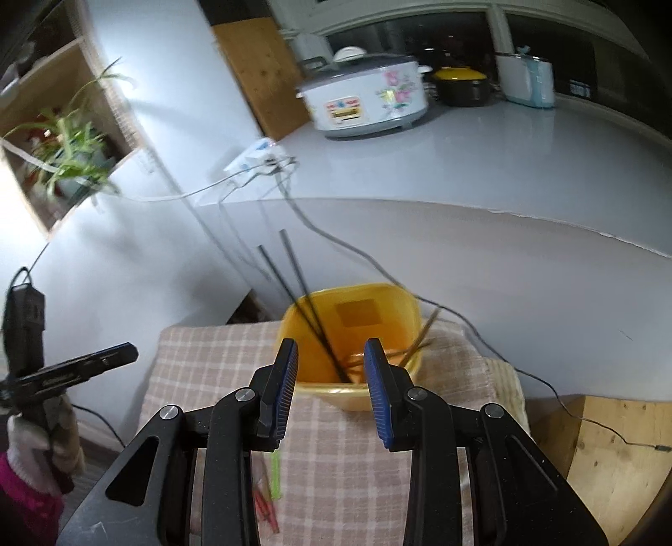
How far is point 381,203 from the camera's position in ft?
0.944

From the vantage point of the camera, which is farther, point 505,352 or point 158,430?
point 505,352

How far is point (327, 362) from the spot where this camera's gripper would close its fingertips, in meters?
0.207

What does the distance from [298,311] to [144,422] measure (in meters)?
0.463

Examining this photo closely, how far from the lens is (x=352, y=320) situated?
311 millimetres

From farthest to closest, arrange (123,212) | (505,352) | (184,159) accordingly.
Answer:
(184,159) → (123,212) → (505,352)

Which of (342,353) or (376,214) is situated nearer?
(376,214)

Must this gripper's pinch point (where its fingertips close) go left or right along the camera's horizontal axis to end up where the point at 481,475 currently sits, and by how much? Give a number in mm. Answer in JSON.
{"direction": "right", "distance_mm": 41}

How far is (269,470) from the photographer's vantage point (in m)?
0.276

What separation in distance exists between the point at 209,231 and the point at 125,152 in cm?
30.0

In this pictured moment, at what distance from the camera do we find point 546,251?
0.675ft

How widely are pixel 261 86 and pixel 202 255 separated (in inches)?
20.19

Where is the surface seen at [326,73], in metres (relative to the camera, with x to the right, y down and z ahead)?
(-0.009, -0.388, 0.376)

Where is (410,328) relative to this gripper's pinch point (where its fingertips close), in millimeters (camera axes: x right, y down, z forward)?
(83, 16, 132)

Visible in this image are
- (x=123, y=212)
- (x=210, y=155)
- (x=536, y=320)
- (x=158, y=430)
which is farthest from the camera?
(x=210, y=155)

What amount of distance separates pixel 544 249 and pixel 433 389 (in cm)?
21.4

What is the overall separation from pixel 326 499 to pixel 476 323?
323mm

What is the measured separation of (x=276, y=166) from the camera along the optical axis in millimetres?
464

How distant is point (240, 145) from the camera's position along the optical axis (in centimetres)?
60.6

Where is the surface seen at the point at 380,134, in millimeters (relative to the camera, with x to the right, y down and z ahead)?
(97, -280, 442)

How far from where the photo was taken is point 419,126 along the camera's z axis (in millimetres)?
429

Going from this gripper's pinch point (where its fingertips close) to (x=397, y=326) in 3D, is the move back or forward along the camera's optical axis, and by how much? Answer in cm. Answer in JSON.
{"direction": "forward", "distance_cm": 16.9}

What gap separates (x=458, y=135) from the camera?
0.353 metres

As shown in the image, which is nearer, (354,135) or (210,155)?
(354,135)

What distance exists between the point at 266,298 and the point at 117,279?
43.6 cm

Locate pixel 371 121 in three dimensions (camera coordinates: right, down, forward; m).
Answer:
(0.073, -0.283, 0.400)

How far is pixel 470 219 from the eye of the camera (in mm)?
239
